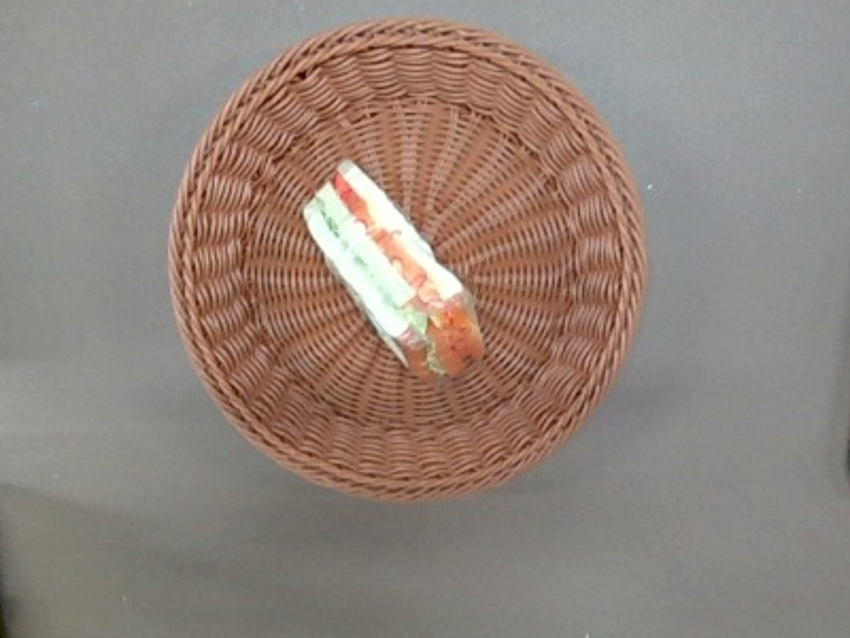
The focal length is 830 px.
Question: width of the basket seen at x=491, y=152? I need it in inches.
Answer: Around 11.4 in

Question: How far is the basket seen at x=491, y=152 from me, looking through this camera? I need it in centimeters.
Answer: Around 52.9 cm

